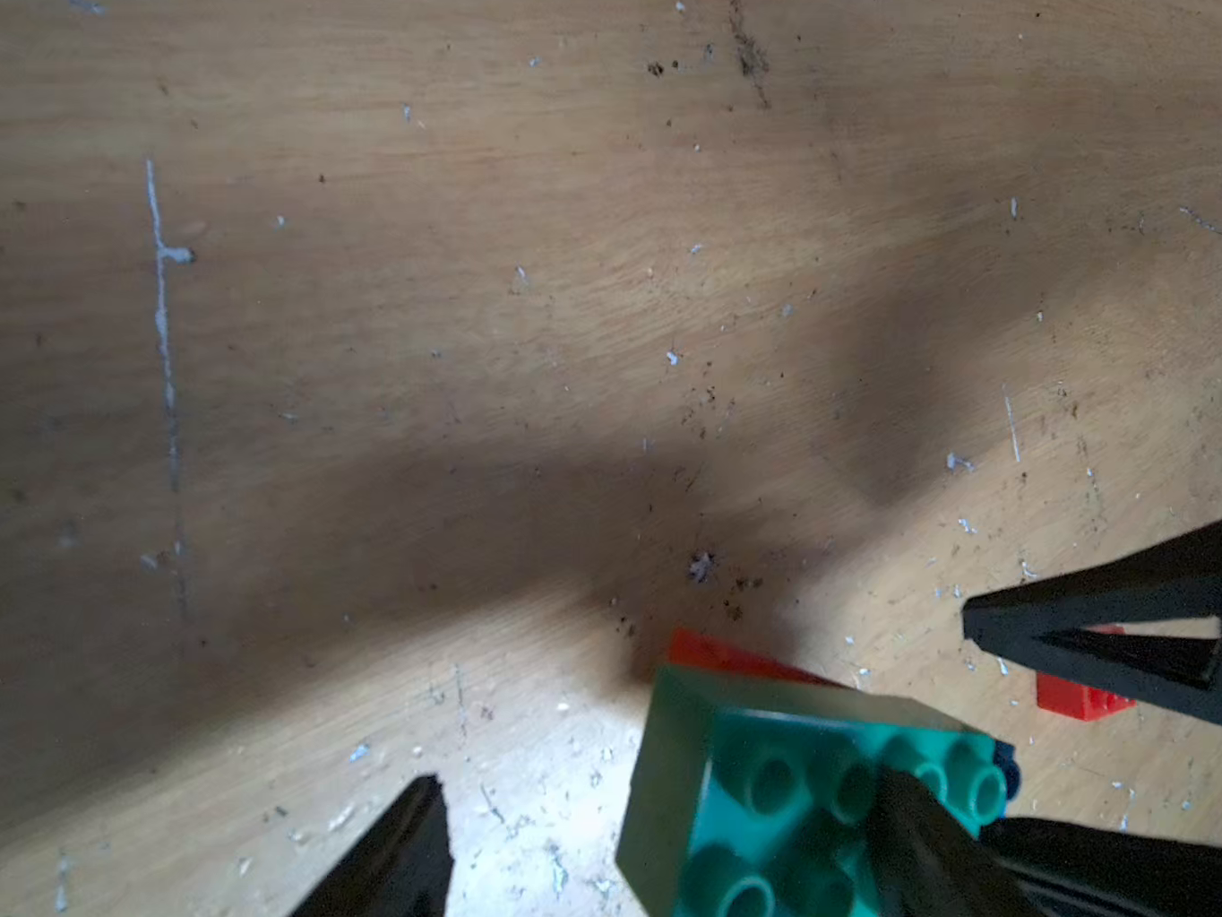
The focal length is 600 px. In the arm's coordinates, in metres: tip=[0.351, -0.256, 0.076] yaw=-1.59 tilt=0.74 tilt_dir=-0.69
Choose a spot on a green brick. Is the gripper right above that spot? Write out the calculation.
Green brick: at (762, 755)
Spot straight below the gripper: (649, 803)
Offset right in the picture ≈ 0.015 m
Offset up in the picture ≈ 0.007 m
Picture right, in the arm's axes = (cos(yaw), sin(yaw)) = (cos(-1.59), sin(-1.59)) = (-0.019, -1.000)
Picture up, in the arm's axes = (-sin(yaw), cos(yaw)) = (1.000, -0.019)
Move = offset right * picture right + offset up * picture up = 0.015 * (-0.019, -1.000) + 0.007 * (1.000, -0.019) = (0.007, -0.015) m
Target = tip + move = (0.351, -0.256) + (0.007, -0.015) = (0.358, -0.271) m
Length of the move = sqrt(0.007^2 + (-0.015)^2) = 0.017 m
Lined up (within 0.02 m)? 0.017 < 0.02, so yes
